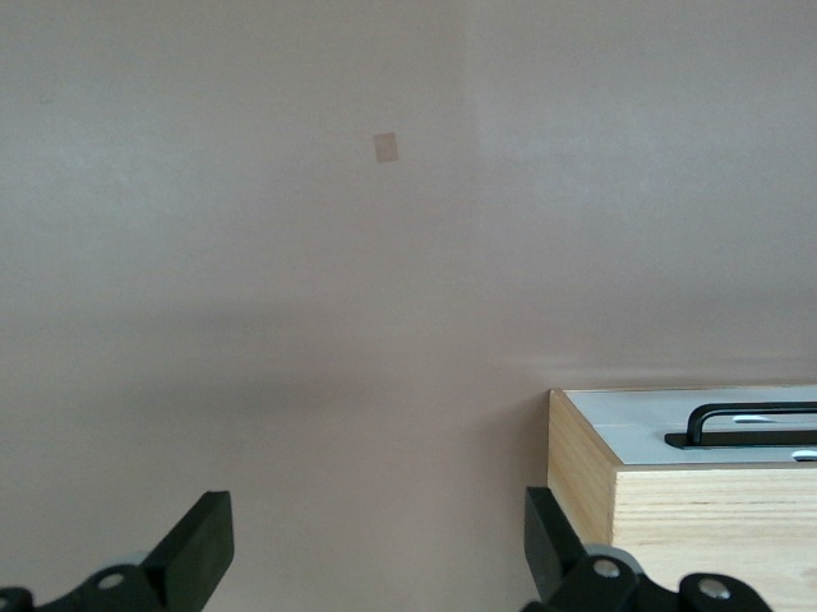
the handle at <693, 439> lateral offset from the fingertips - 25.3 cm right
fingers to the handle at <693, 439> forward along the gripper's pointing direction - 25.6 cm
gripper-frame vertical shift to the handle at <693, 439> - 7.1 cm down
